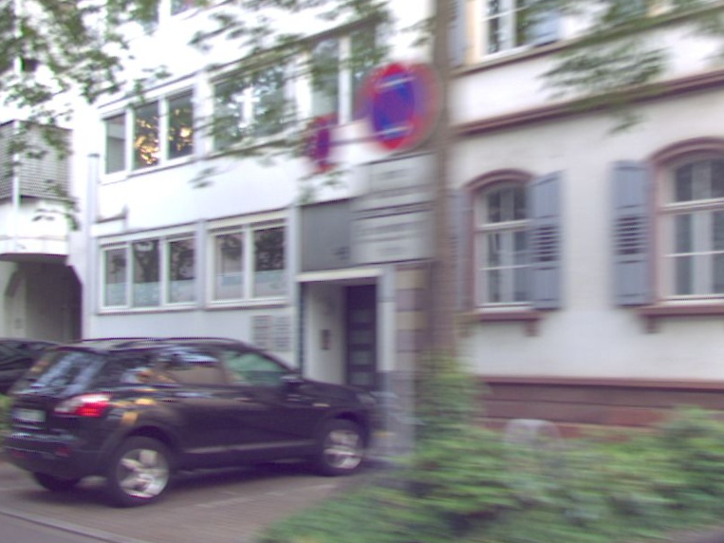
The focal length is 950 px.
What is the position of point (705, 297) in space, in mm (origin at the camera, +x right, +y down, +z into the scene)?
(4155, 298, 11131)

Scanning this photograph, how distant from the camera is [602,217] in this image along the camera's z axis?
12.1 metres

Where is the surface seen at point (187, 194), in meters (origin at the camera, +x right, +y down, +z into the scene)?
(-3.40, -1.46, 19.15)

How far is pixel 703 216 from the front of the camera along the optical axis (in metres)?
11.2

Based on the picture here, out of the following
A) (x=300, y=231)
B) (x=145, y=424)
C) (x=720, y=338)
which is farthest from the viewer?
(x=300, y=231)

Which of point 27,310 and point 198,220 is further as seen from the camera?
point 27,310

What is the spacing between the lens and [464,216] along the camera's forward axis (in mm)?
13789

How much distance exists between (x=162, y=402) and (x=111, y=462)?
80cm

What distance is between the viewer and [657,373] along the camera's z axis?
37.4 ft

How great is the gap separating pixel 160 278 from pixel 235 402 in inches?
399

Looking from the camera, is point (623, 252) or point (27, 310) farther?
point (27, 310)

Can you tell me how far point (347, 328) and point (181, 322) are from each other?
3.82 metres

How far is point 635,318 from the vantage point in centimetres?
1165

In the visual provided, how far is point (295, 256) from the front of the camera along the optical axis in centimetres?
2046

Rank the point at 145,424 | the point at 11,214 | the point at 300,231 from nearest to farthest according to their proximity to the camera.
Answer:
the point at 145,424 → the point at 300,231 → the point at 11,214

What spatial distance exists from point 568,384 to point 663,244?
2.17 meters

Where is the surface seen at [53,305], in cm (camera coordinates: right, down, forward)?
(-794, 88, 2541)

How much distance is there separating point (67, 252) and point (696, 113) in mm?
15829

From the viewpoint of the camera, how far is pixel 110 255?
2195 centimetres

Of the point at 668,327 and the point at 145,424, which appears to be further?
the point at 668,327

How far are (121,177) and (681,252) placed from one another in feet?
44.1

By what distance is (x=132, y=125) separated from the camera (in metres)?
21.0

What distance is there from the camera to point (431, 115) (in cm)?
587
